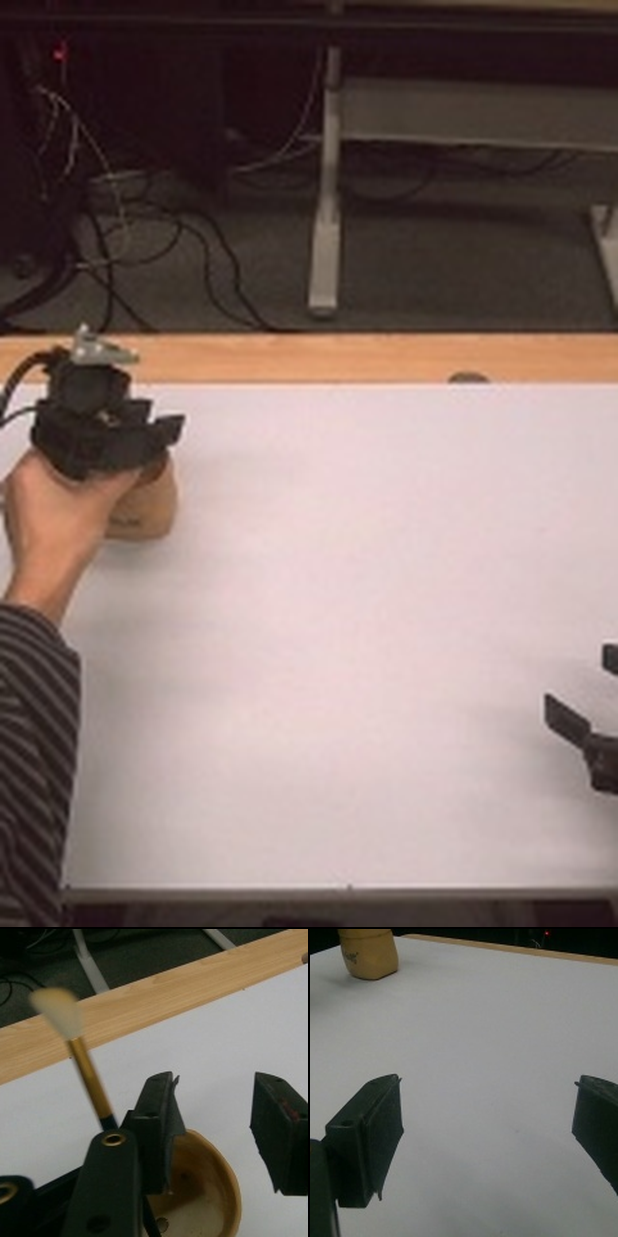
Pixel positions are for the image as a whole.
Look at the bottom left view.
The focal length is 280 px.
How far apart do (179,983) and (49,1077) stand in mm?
195

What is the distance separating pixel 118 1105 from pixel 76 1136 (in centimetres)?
4.0

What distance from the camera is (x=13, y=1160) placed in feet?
0.720

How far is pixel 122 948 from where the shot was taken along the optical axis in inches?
60.47

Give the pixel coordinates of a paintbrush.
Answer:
(87, 1079)

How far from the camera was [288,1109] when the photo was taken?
0.076 meters

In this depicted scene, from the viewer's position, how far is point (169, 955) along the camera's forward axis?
1485 mm

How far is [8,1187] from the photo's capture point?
0.064 m

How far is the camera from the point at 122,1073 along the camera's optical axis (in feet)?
0.834

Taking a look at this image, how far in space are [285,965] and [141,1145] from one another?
1.222 feet

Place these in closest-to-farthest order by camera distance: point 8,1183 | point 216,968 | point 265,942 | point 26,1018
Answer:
point 8,1183 < point 216,968 < point 265,942 < point 26,1018

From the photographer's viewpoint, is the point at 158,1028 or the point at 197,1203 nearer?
the point at 197,1203

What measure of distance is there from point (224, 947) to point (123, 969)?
0.551m

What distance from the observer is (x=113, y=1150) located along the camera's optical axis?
0.070 m

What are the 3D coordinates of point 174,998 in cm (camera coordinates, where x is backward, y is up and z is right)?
(-33.5, 10.2, 2.5)

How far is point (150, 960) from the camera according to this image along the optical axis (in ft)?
4.805

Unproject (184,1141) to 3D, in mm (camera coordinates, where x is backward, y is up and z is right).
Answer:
(-144, -30, 16)

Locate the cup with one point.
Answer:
[206,1185]

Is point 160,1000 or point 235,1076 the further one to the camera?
point 160,1000
